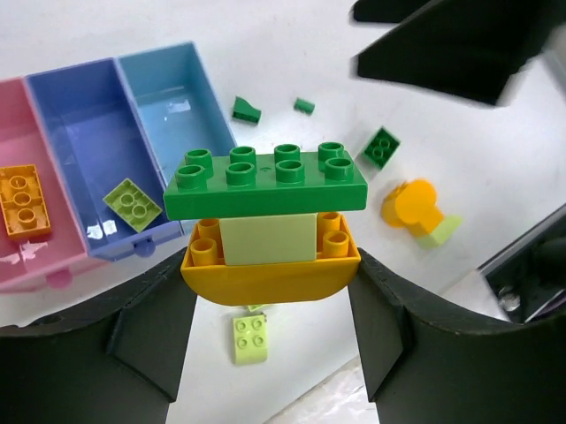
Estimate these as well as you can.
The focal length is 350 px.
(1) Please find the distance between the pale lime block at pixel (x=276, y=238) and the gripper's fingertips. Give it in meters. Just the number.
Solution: 0.034
